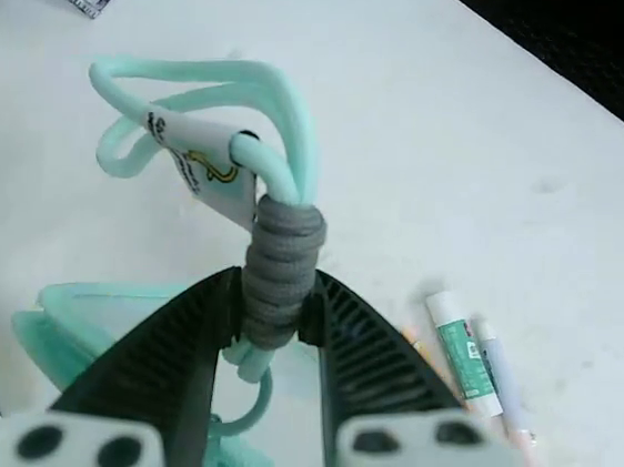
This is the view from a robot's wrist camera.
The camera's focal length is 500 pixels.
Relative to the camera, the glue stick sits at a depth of 34.3 cm.
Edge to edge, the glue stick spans 2.1 cm.
